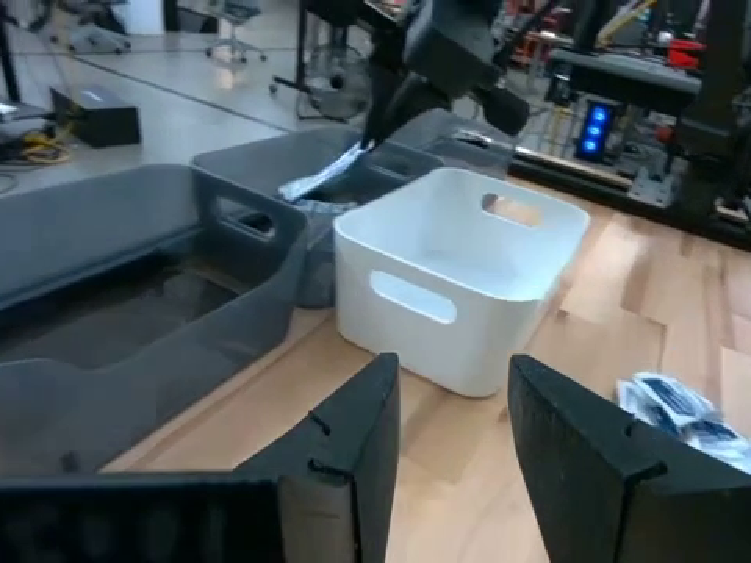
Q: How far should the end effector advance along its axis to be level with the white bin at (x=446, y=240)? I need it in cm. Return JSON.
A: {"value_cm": 35.1}
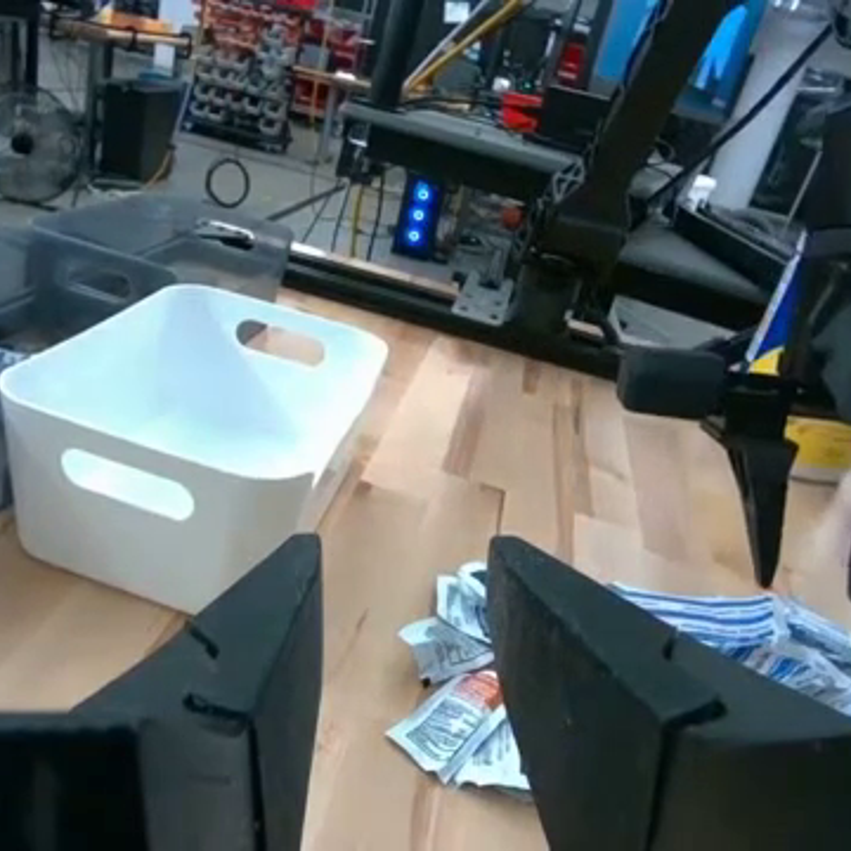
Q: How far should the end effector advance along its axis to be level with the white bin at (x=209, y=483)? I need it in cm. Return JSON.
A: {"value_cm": 17.0}
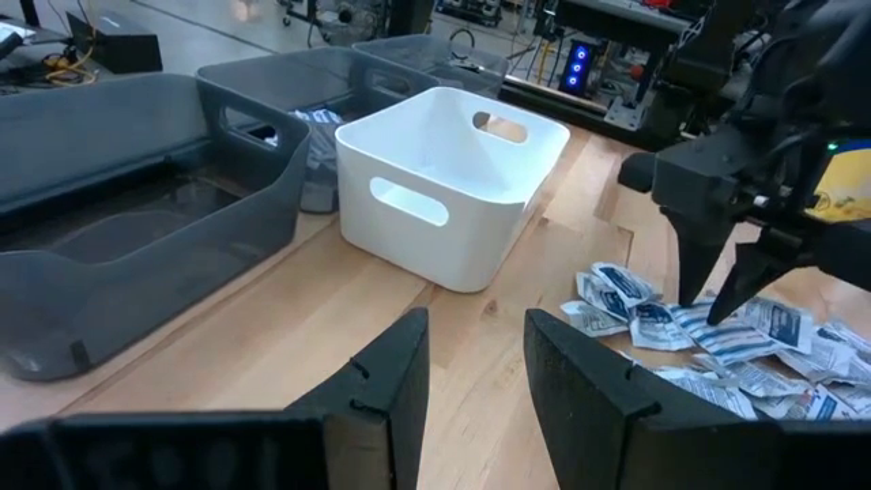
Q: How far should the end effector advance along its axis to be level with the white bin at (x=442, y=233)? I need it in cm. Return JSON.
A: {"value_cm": 17.5}
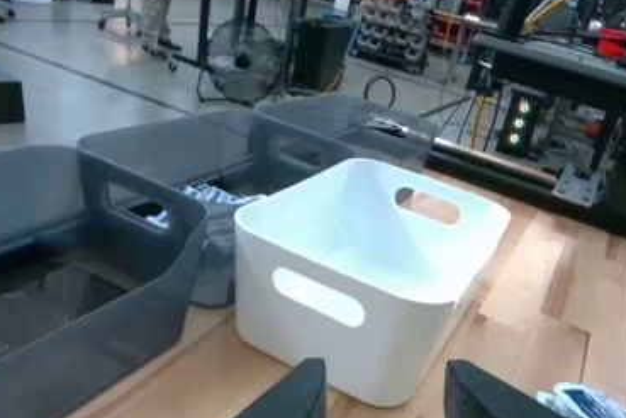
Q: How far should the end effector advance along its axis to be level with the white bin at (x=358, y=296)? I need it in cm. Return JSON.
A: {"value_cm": 17.2}
